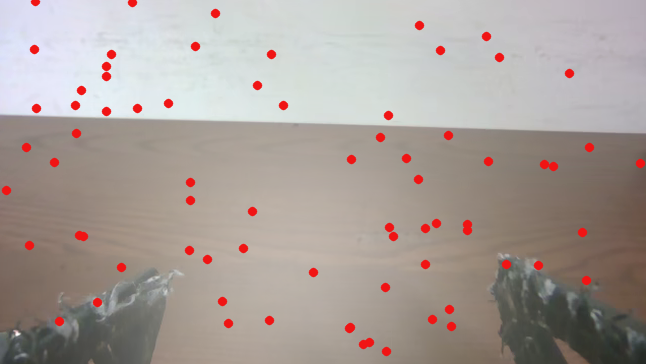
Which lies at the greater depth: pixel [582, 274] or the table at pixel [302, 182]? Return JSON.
{"result": "table at pixel [302, 182]"}
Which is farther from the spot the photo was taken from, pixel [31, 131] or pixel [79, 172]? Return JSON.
{"result": "pixel [31, 131]"}
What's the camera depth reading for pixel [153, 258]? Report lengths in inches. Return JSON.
{"result_in": 12.8}
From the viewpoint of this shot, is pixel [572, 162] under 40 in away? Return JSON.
{"result": true}
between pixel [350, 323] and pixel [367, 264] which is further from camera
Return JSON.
{"result": "pixel [367, 264]"}
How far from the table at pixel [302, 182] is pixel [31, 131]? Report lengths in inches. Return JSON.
{"result_in": 19.8}
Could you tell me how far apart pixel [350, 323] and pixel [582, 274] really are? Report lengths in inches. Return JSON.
{"result_in": 9.2}
